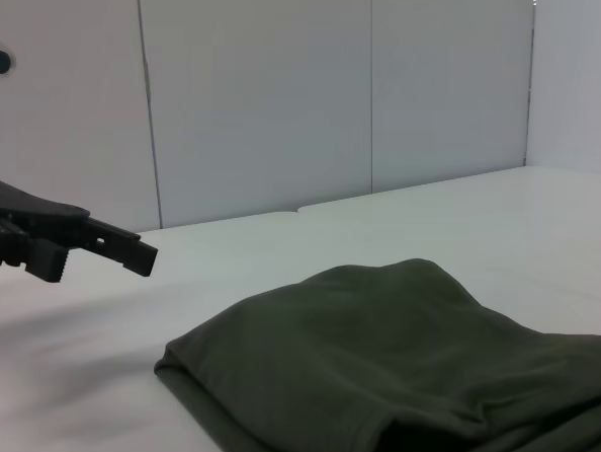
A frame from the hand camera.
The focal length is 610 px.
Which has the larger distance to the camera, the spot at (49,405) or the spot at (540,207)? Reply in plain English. Of the pair the spot at (49,405) and the spot at (540,207), the one farther out is the spot at (540,207).
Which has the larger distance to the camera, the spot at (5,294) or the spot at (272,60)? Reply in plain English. Of the pair the spot at (5,294) and the spot at (272,60), the one farther out is the spot at (272,60).
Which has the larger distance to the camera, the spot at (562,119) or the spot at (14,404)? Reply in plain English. Of the pair the spot at (562,119) and the spot at (14,404), the one farther out is the spot at (562,119).
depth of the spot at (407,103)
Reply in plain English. From where the picture was taken, the spot at (407,103) is about 109 centimeters away.
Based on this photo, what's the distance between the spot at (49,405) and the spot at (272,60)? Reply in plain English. The vector from the spot at (49,405) to the spot at (272,60) has a length of 66 centimeters.
